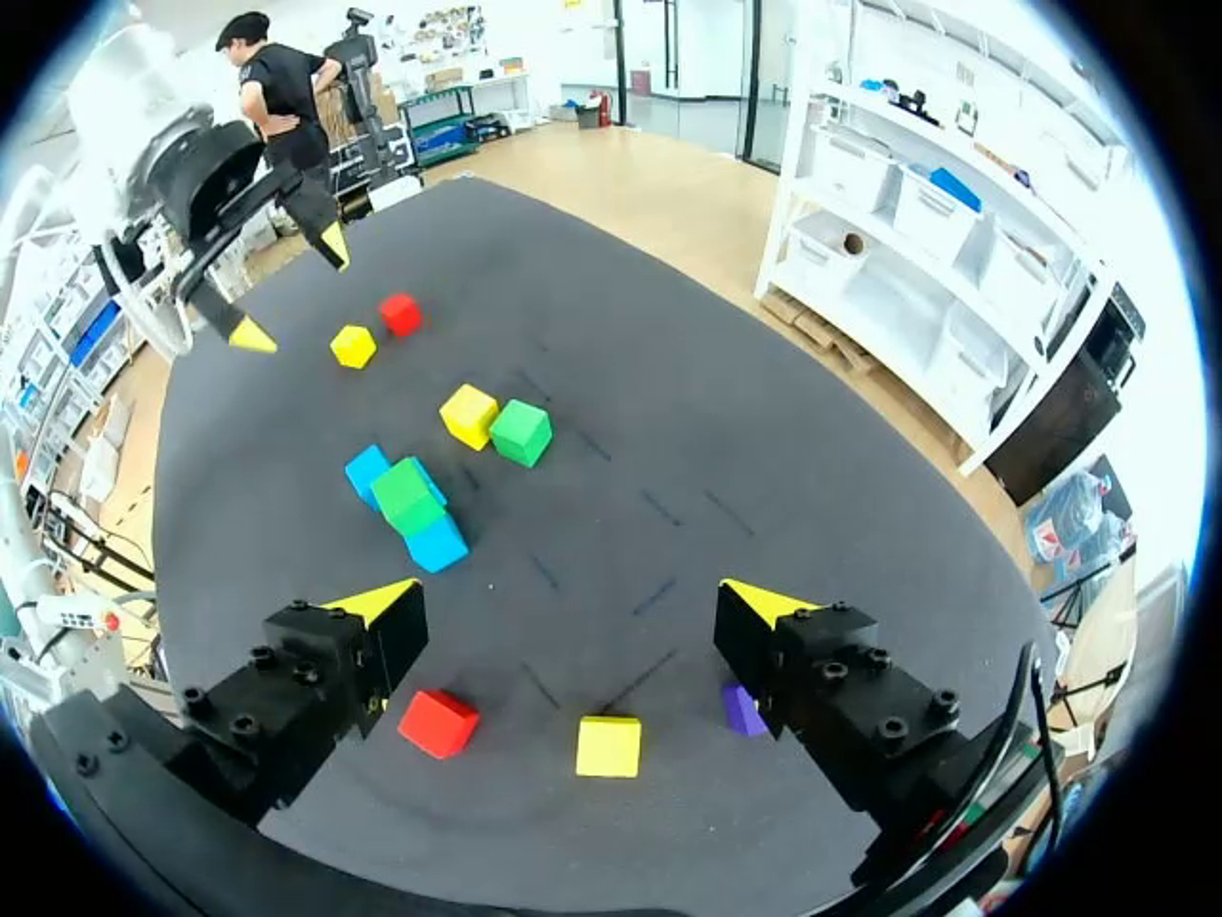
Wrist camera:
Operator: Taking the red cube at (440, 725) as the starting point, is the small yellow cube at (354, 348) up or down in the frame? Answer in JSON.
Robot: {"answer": "up"}
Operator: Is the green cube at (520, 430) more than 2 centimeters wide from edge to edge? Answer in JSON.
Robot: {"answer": true}
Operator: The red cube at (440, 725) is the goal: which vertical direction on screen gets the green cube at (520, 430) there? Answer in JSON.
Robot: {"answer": "down"}
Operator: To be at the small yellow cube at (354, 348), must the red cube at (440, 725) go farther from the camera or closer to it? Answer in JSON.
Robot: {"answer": "farther"}
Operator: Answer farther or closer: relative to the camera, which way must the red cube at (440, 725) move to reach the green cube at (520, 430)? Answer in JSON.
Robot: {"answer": "farther"}
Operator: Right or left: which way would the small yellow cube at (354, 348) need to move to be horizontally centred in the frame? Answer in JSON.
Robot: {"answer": "right"}
